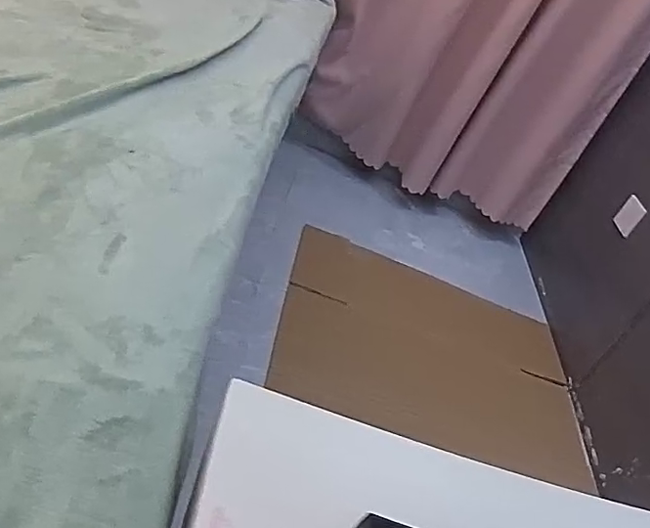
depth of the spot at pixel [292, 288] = 1215 millimetres.
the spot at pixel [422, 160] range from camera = 1663 millimetres.
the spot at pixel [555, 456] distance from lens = 1094 millimetres.
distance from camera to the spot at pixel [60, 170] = 442 millimetres.
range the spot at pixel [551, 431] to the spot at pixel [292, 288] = 617 millimetres.
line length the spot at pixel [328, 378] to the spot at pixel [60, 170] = 702 millimetres.
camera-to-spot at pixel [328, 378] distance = 1047 millimetres.
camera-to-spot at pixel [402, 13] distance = 1499 millimetres.
